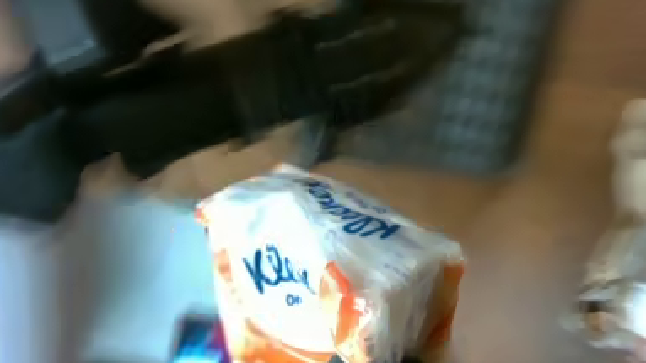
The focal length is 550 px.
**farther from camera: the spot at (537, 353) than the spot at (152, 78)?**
yep

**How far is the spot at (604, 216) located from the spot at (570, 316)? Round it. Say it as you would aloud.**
eleven centimetres

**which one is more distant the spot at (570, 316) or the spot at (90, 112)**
the spot at (570, 316)

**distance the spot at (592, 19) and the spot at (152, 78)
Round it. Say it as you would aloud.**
fifty-two centimetres

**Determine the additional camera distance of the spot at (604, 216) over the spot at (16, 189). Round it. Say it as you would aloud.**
eighteen centimetres

